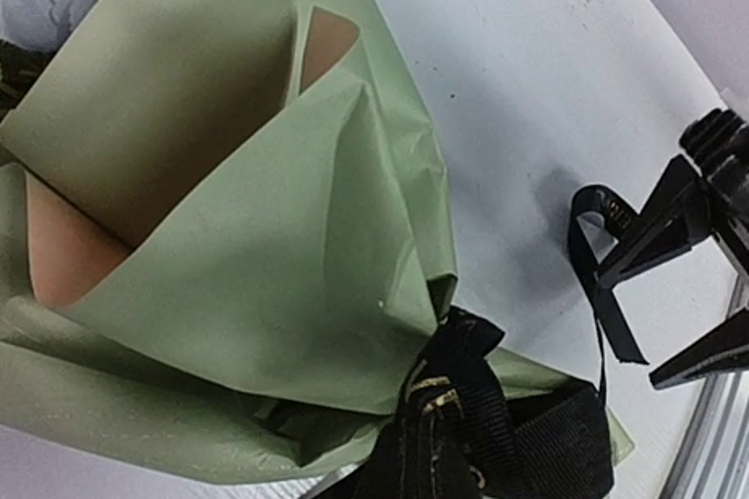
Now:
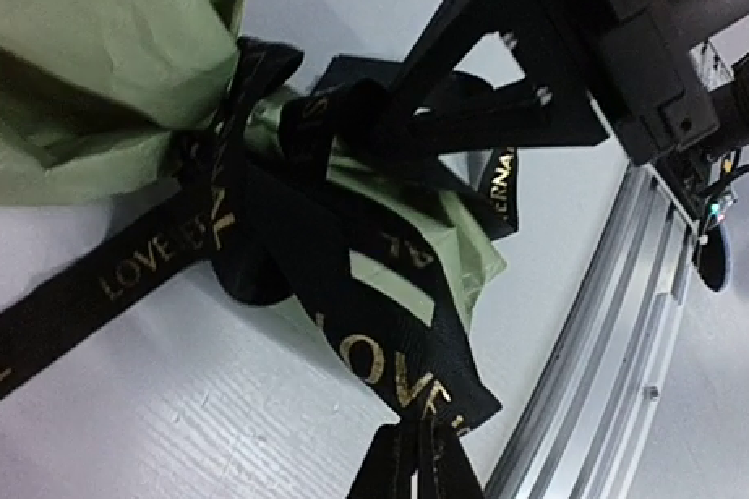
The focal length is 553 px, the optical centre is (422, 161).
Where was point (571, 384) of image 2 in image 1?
out of view
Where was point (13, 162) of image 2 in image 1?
[271, 462]
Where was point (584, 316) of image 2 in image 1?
[687, 464]
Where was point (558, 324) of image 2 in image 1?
[665, 473]
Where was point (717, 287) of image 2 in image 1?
out of view
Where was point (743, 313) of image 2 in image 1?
out of view
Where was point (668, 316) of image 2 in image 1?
out of view
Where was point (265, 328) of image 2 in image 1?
out of view
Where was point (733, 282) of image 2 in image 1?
out of view
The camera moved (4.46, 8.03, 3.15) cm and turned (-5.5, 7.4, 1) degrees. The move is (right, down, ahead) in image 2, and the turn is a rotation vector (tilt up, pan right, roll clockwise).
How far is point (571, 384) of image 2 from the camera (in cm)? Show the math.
Match in image 1: out of view, so can't triangulate
Estimated depth ≈ 29.0 cm
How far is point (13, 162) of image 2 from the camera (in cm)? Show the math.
Match in image 1: (271, 462)
Lens distortion: too large to triangulate
Estimated depth ≈ 12.1 cm
